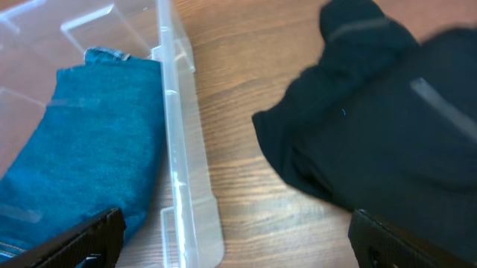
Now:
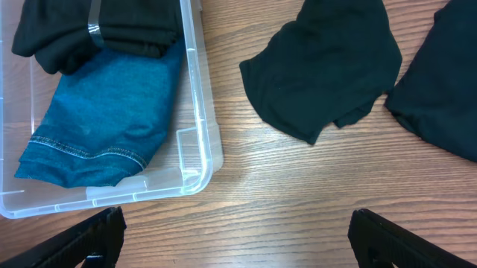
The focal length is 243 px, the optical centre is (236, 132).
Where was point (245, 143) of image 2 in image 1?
[253, 221]
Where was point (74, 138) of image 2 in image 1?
[14, 228]
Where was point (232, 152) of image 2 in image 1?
[236, 236]
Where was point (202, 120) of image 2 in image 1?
[182, 185]
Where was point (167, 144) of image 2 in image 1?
[146, 230]
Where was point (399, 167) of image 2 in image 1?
out of view
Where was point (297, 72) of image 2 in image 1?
[311, 123]
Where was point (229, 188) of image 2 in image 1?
out of view
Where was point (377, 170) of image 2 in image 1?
hidden
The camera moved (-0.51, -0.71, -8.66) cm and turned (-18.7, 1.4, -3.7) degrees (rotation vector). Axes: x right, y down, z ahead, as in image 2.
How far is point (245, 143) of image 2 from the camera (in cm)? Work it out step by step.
In image 1: (253, 221)
Lens distortion: small
With the camera's turn undone = (253, 221) rotated by (18.7, -1.4, 3.7) degrees = (243, 139)
Shift in y = 139 − 143 = -4 px, too small to triangulate
Depth ≈ 37.6 cm
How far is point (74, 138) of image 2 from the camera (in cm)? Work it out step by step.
In image 1: (14, 228)
Lens distortion: small
With the camera's turn undone = (14, 228) rotated by (18.7, -1.4, 3.7) degrees = (14, 132)
Shift in x = 14 − 74 = -60 px
Pixels from centre = 14 − 236 = -222 px
Depth = (focal length × move right − pixels from centre × move ahead) / shift = (243 × (-0.51) − (-222) × (-8.66)) / (-60) = (-123.93 − 1922.52) / (-60) = -2046.45 / (-60) = 34.1 cm
